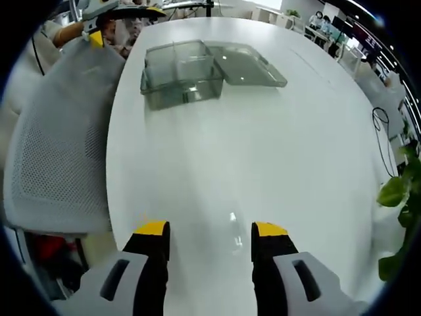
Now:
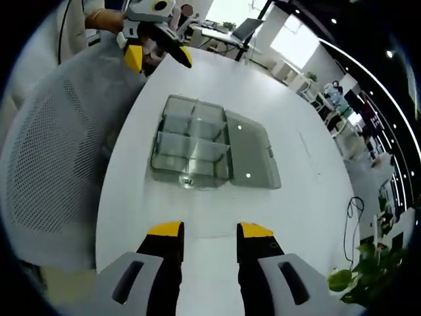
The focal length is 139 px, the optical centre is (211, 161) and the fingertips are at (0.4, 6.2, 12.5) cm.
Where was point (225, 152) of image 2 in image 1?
[213, 63]
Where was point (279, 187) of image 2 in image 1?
[284, 84]
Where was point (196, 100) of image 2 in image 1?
[172, 43]
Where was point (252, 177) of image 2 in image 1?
[249, 79]
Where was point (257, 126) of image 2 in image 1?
[242, 46]
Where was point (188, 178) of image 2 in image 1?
[186, 97]
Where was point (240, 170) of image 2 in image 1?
[233, 74]
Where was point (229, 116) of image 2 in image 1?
[210, 44]
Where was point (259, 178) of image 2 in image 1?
[257, 78]
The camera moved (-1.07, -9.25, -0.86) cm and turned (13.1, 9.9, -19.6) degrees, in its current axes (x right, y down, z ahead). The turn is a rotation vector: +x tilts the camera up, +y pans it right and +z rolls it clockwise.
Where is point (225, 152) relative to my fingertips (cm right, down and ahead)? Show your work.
Match in image 1: (213, 63)
Lens distortion: too large to triangulate
Depth: about 22.8 cm
Right of the camera: about 2.5 cm
Down from the camera: about -1.4 cm
Offset = (right, down, depth) - fingertips = (2.5, -1.4, 22.8) - (0.4, 6.2, 12.5) = (2.1, -7.6, 10.3) cm
Is that point where the fingertips would close? no
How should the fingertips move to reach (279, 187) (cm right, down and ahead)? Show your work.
Match in image 1: (284, 84)
Lens distortion: too large to triangulate
Depth: about 24.0 cm
Right of the camera: about 13.0 cm
Down from the camera: about 5.1 cm
Offset = (right, down, depth) - fingertips = (13.0, 5.1, 24.0) - (0.4, 6.2, 12.5) = (12.6, -1.1, 11.5) cm
Is that point where the fingertips would close? no
